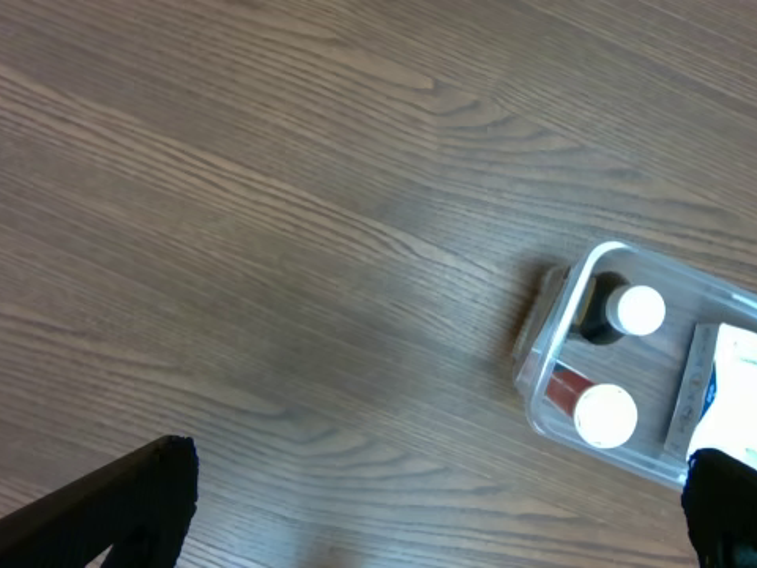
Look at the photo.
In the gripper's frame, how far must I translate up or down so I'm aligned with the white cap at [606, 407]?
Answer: 10.7 cm down
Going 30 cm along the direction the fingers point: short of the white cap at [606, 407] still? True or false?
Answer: False
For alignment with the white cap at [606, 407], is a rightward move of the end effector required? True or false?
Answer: True
